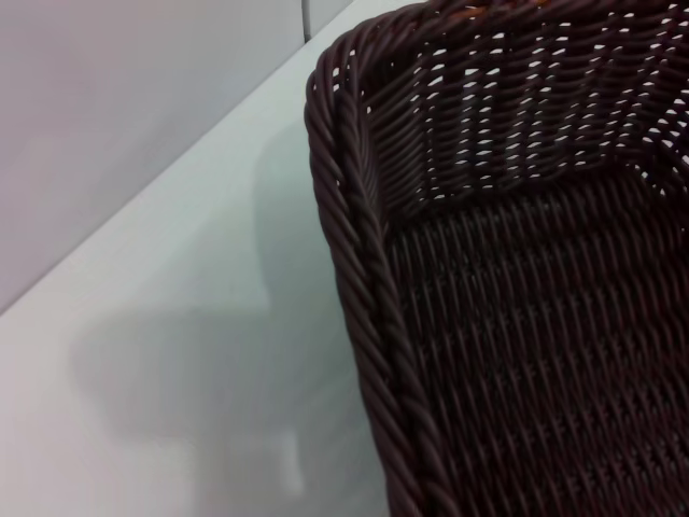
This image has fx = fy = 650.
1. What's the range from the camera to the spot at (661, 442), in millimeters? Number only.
278
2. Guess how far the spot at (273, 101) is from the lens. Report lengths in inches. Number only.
13
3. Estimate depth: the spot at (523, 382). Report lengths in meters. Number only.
0.29
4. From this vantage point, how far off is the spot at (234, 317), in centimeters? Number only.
30
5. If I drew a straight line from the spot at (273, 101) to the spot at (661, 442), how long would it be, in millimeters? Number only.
239
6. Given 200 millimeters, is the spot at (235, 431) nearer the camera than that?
No.
